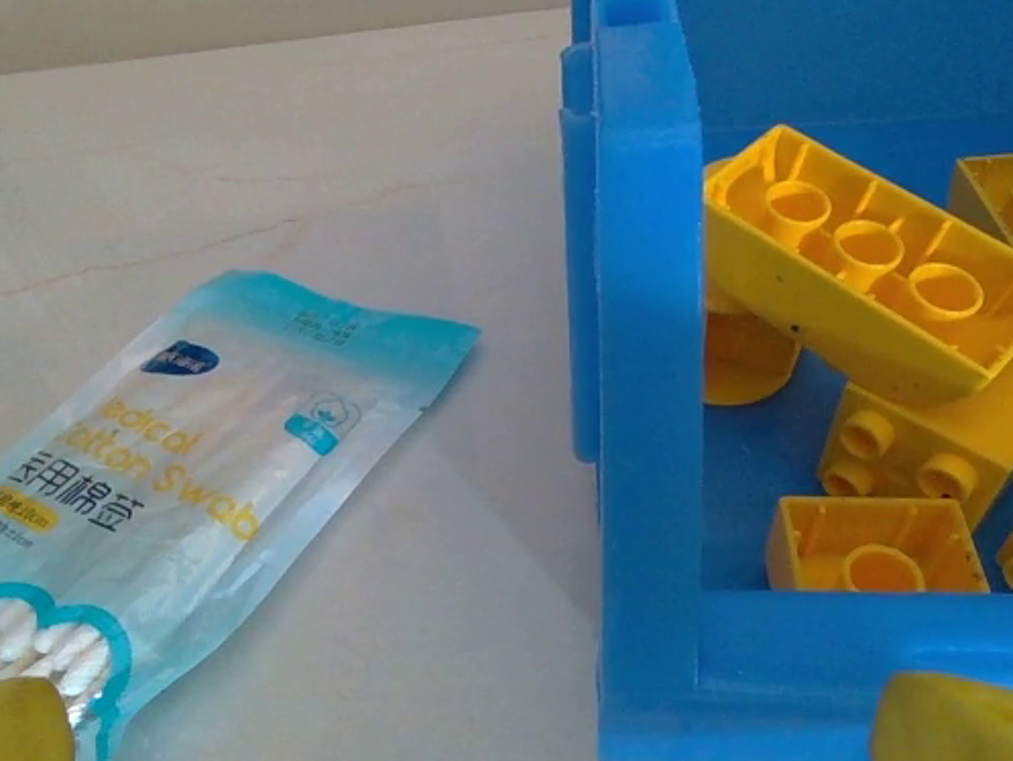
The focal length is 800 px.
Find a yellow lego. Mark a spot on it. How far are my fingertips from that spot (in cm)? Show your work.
Where the fingertips would meet: pixel (467, 717), depth ≈ 9.4 cm
Yellow lego: pixel (912, 300), depth ≈ 14.4 cm
Ahead = object depth - fingertip depth = 14.4 - 9.4 = 5.0 cm
Right of the fingertips ≈ 8.1 cm
Down from the fingertips ≈ -5.7 cm
Straight-line distance = sqrt(ahead^2 + right^2 + down^2) = sqrt(5.0^2 + 8.1^2 + (-5.7)^2) = 11.1 cm
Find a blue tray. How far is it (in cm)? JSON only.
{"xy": [916, 49], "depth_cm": 23.6}
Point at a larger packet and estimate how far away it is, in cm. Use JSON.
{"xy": [116, 544], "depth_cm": 17.6}
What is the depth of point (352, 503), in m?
0.19
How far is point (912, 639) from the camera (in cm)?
10.2
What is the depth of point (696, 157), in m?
0.08
